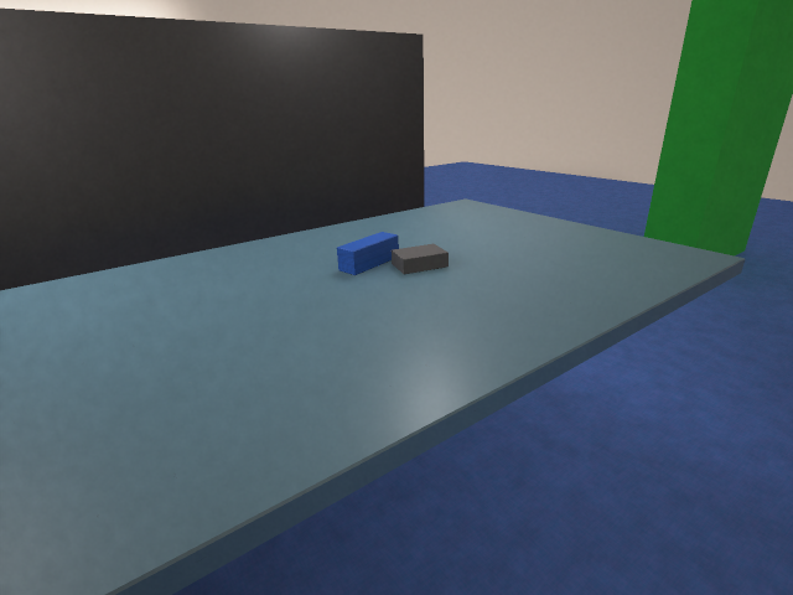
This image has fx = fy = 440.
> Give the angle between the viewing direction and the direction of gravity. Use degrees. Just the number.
66
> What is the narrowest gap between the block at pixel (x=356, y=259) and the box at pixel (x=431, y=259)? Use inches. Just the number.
0.5
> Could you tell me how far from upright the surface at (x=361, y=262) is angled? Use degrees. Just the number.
0
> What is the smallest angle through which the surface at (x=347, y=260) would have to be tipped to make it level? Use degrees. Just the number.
90
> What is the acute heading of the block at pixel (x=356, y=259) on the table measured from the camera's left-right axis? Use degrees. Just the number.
50
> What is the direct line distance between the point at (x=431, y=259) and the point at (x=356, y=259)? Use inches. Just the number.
5.1
